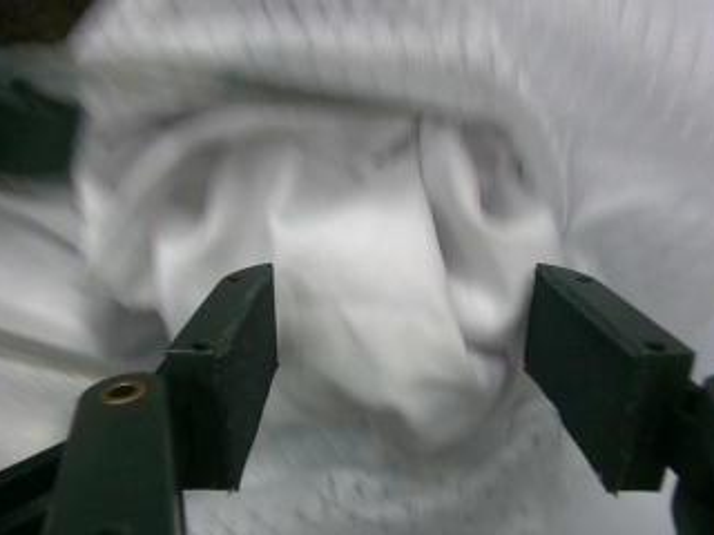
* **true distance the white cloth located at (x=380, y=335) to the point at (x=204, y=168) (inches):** 2.1
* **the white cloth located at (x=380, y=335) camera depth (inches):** 3.6
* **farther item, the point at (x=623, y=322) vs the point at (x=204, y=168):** point at (x=204, y=168)
